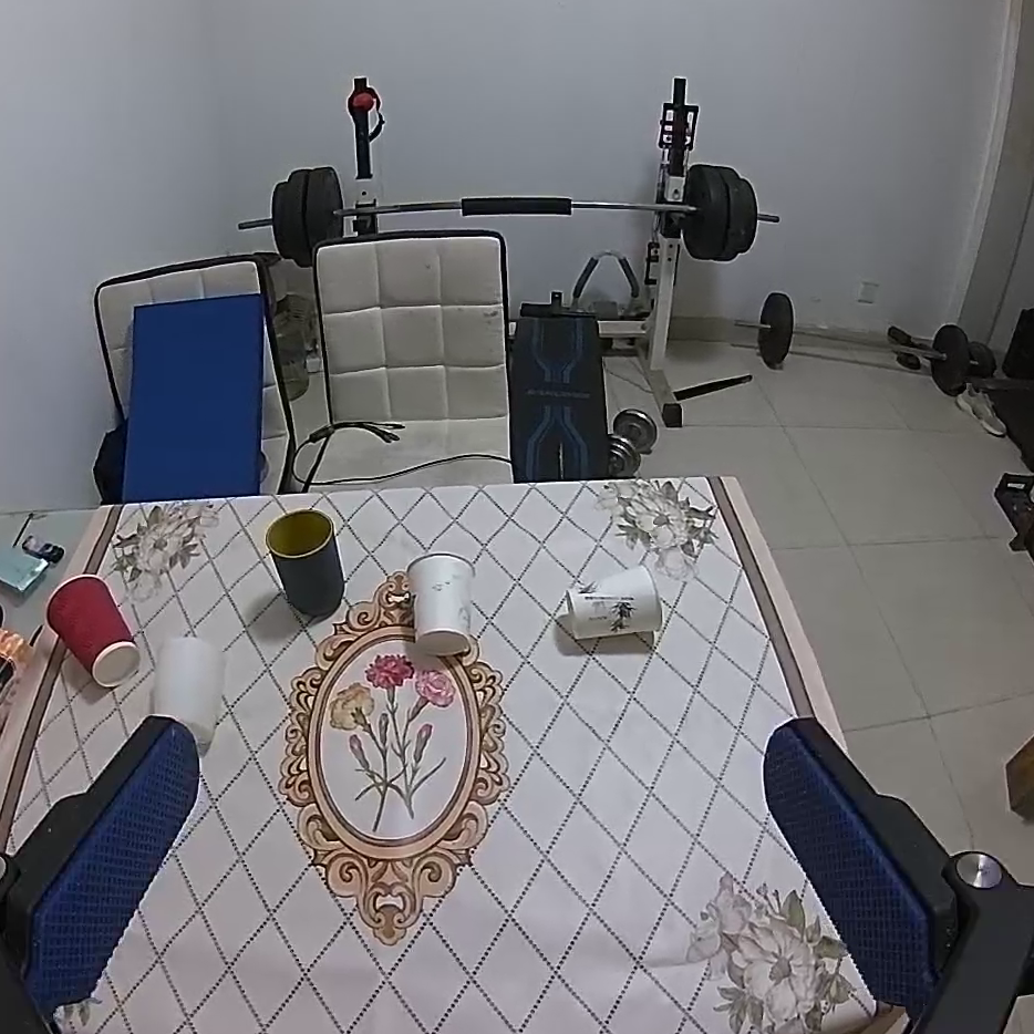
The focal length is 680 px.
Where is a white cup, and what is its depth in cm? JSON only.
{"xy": [438, 577], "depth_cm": 72.6}
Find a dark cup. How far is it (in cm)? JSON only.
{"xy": [303, 541], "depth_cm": 75.0}
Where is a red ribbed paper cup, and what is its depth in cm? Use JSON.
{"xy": [88, 622], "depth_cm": 67.3}
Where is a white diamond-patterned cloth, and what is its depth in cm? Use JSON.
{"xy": [629, 917], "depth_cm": 51.5}
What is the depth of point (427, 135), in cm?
215.0
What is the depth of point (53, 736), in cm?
63.6
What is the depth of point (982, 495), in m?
2.099
